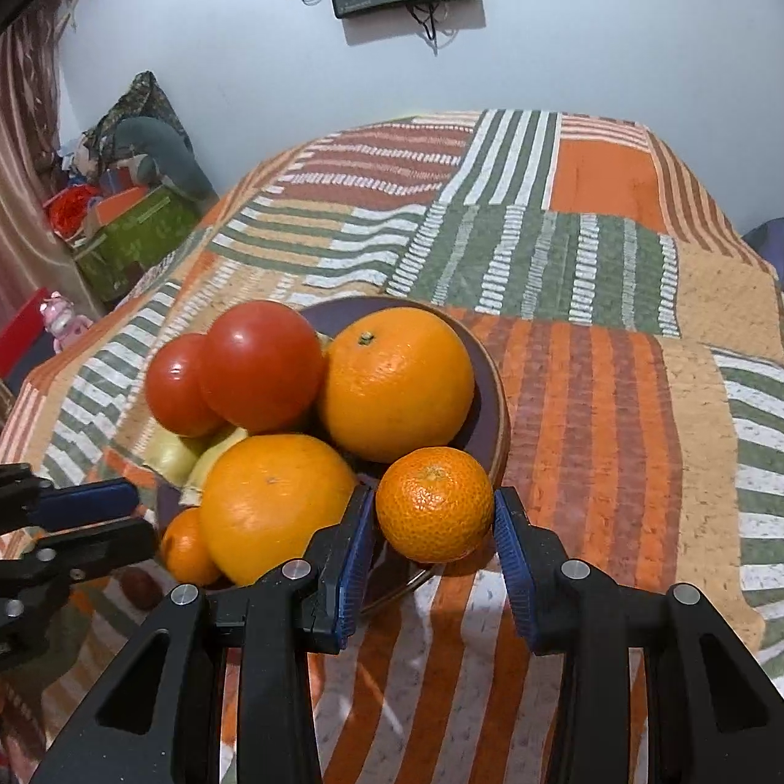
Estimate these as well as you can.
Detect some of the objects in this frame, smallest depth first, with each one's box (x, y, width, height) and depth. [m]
large orange fruit: [375, 447, 119, 116], 0.103 m
large orange fruit: [199, 434, 156, 151], 0.112 m
red tomato: [199, 300, 126, 134], 0.116 m
large orange fruit: [160, 509, 61, 77], 0.121 m
red tomato: [144, 333, 79, 104], 0.132 m
large orange fruit: [319, 307, 155, 156], 0.135 m
dark round plate: [156, 296, 354, 319], 0.153 m
yellow-green fruit: [144, 425, 64, 63], 0.154 m

